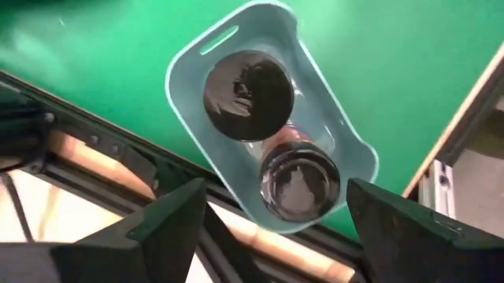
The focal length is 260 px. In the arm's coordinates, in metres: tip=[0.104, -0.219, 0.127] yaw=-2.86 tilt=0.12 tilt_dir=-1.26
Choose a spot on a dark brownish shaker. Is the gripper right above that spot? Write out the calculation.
Dark brownish shaker: at (300, 173)
Where the gripper would land: (273, 166)
Gap right in the picture ≈ 0.015 m
Gap up in the picture ≈ -0.003 m
Picture right, in the arm's axes = (cos(yaw), sin(yaw)) = (cos(-2.86), sin(-2.86)) = (-0.961, -0.278)
Picture up, in the arm's axes = (-sin(yaw), cos(yaw)) = (0.278, -0.961)
Move = gap right * picture right + gap up * picture up = 0.015 * (-0.961, -0.278) + (-0.003) * (0.278, -0.961) = (-0.015, -0.001) m
Goal = tip + move = (0.104, -0.219) + (-0.015, -0.001) = (0.089, -0.220) m
Distance to move = sqrt((-0.015)^2 + (-0.001)^2) = 0.015 m
Lined up (within 0.02 m)? 0.015 < 0.02, so yes
